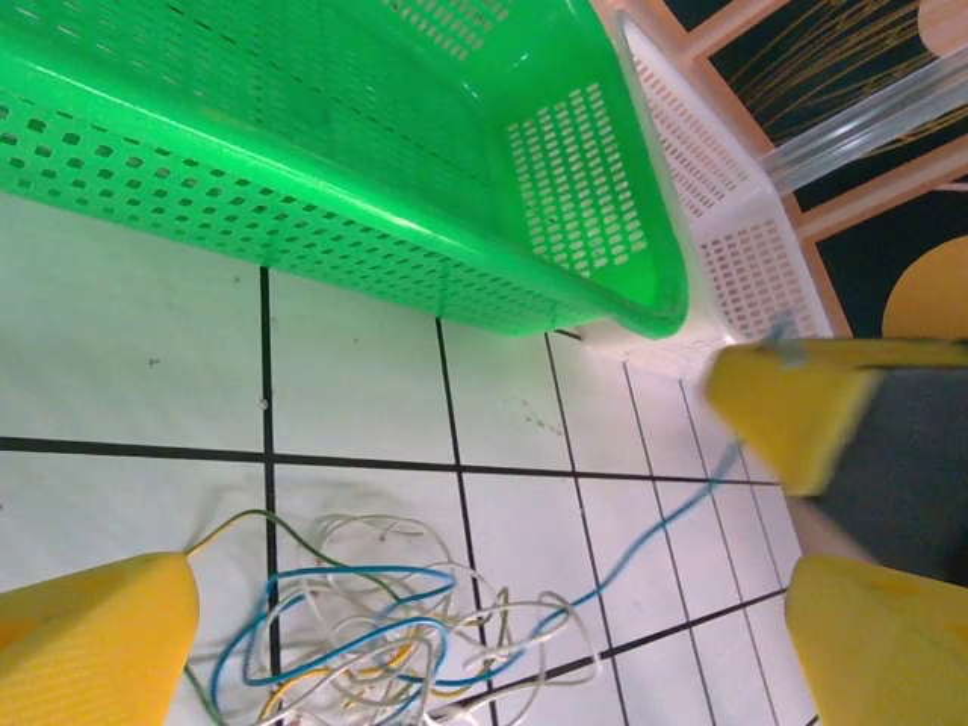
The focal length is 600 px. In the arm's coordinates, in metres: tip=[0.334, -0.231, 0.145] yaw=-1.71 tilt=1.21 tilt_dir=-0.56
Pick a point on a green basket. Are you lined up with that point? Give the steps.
Green basket: at (439, 158)
Spot straight below the gripper: (143, 654)
Offset right in the picture ≈ 0.087 m
Offset up in the picture ≈ 0.284 m
Picture right, in the arm's axes = (cos(yaw), sin(yaw)) = (cos(-1.71), sin(-1.71)) = (-0.139, -0.990)
Picture up, in the arm's axes = (-sin(yaw), cos(yaw)) = (0.990, -0.139)
Move = offset right × picture right + offset up × picture up = 0.087 × (-0.139, -0.990) + 0.284 × (0.990, -0.139) = (0.269, -0.126) m
Target = tip + move = (0.334, -0.231) + (0.269, -0.126) = (0.603, -0.357) m
Distance to move = √(0.269² + (-0.126)²) = 0.297 m
Lined up (within 0.02 m)? 0.297 ≥ 0.02, so no
